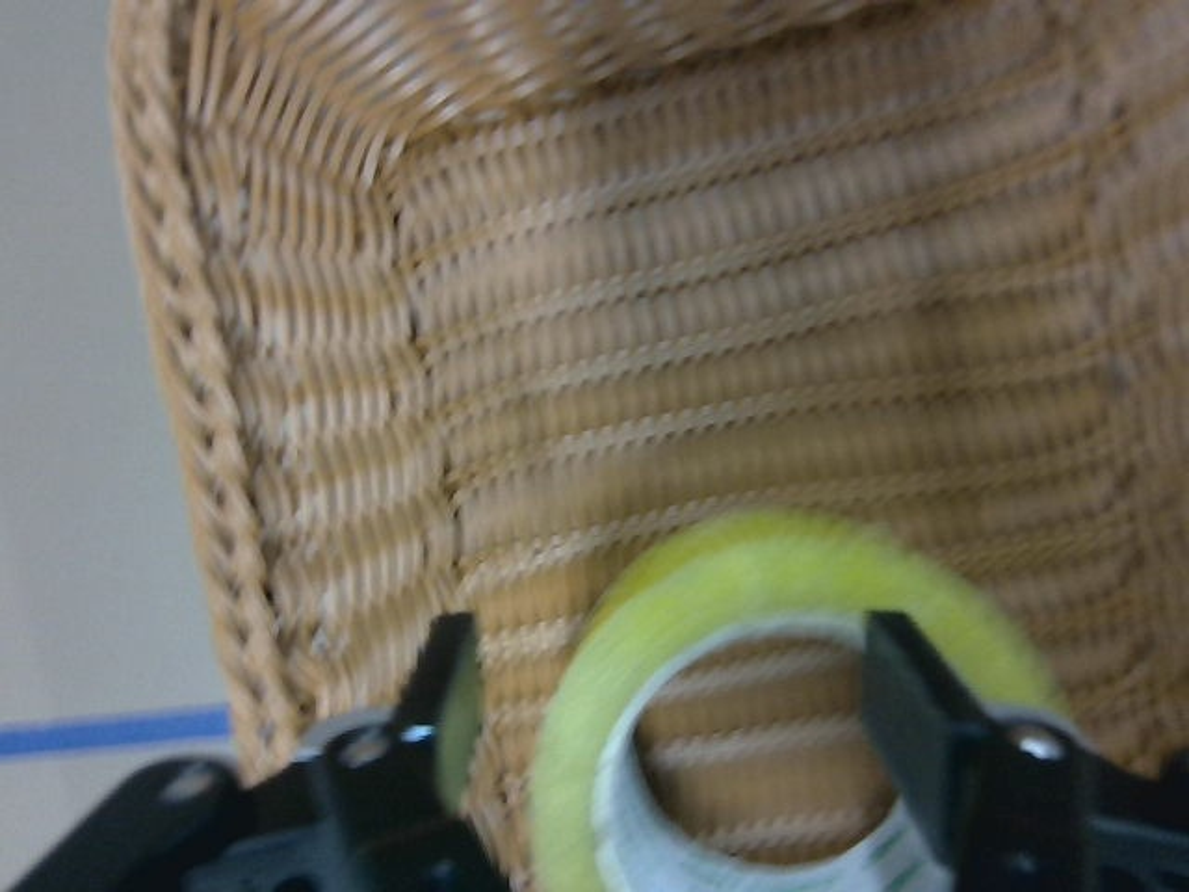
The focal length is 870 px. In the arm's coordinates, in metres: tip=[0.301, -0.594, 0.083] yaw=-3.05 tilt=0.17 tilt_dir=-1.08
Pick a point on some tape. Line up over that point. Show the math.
Tape: pixel (744, 577)
Going straight down, the gripper lands at: (673, 644)
Offset right in the picture ≈ 0.013 m
Offset up in the picture ≈ 0.013 m
Picture right, in the arm's axes = (cos(yaw), sin(yaw)) = (cos(-3.05), sin(-3.05)) = (-0.996, -0.091)
Picture up, in the arm's axes = (-sin(yaw), cos(yaw)) = (0.091, -0.996)
Move = offset right · picture right + offset up · picture up = 0.013 · (-0.996, -0.091) + 0.013 · (0.091, -0.996) = (-0.012, -0.014) m
Goal = tip + move = (0.301, -0.594) + (-0.012, -0.014) = (0.289, -0.608) m
Length of the move = √((-0.012)² + (-0.014)²) = 0.018 m
Lined up to begin with (within 0.02 m)? 0.018 < 0.02, so yes
